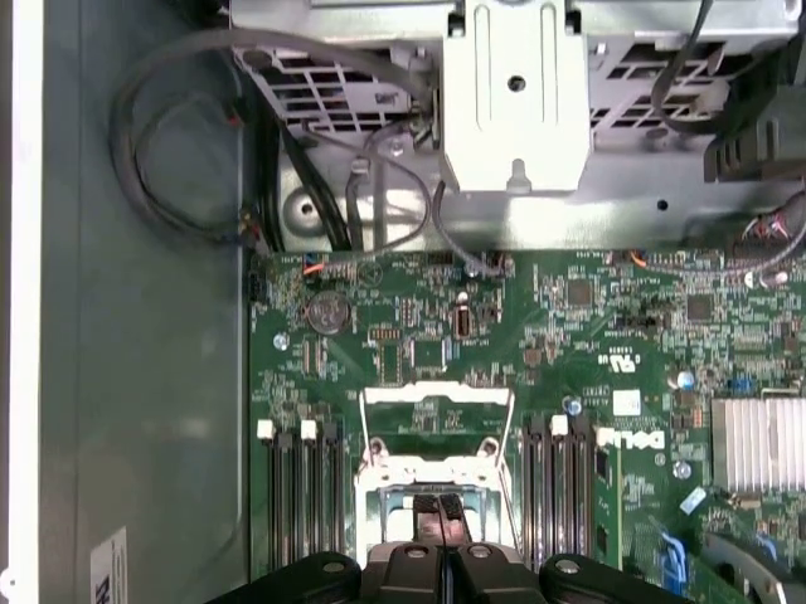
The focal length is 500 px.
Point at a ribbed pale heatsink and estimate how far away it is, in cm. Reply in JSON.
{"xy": [760, 442], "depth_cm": 22.9}
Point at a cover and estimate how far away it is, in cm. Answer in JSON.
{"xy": [435, 388], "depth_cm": 24.5}
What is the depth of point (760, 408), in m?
0.231
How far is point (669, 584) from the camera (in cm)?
23.3
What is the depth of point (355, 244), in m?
0.261
